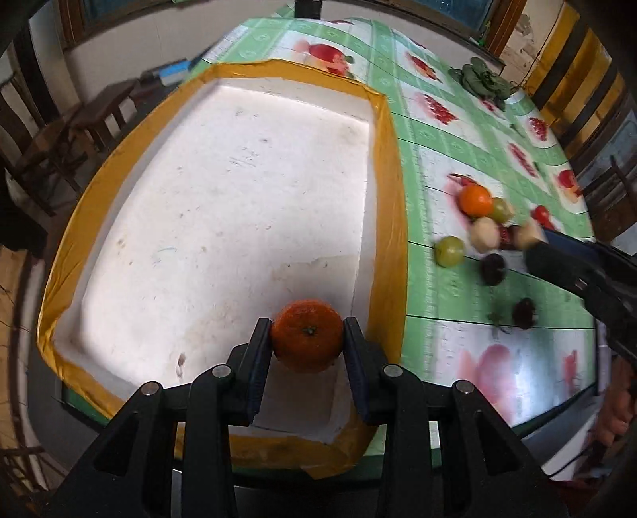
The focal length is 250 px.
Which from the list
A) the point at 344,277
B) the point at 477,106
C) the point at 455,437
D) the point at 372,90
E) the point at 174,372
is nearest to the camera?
the point at 455,437

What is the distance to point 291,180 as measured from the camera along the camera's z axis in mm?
181

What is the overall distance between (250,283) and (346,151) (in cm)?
14.5

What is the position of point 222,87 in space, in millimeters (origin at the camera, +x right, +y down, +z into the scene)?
(-94, -195, 213)

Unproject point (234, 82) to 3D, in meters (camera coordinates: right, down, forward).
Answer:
(-0.079, -0.196, 0.209)

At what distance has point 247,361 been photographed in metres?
0.084

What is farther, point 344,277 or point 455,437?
point 344,277

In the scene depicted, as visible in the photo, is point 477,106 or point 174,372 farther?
point 477,106

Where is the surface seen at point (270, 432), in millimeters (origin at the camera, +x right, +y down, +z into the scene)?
(-20, 97, 113)

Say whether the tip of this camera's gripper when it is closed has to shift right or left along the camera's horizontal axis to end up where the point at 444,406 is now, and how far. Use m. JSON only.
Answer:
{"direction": "right", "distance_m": 0.046}

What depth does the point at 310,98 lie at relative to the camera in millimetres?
214

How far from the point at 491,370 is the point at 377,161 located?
0.202 m

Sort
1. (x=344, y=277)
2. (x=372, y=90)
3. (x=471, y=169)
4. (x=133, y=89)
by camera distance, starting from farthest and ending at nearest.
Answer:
(x=133, y=89), (x=471, y=169), (x=372, y=90), (x=344, y=277)

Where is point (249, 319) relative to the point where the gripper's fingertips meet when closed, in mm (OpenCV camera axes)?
(-33, -1, 7)

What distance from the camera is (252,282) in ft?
0.481

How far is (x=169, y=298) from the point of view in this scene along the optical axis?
13.3 cm

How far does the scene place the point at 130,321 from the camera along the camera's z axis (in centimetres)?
12.2

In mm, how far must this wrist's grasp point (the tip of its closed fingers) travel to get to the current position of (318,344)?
31

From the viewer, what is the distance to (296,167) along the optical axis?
0.613 feet

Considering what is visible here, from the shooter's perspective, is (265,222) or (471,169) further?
(471,169)

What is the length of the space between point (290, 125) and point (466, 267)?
204mm

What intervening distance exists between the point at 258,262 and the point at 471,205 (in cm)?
19.0

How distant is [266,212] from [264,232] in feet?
0.054

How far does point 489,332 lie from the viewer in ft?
0.511

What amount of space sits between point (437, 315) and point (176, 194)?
21.0 centimetres

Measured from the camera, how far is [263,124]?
0.659ft

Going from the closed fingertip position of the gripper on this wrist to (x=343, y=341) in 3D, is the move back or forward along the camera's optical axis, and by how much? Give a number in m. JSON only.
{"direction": "back", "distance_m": 0.024}
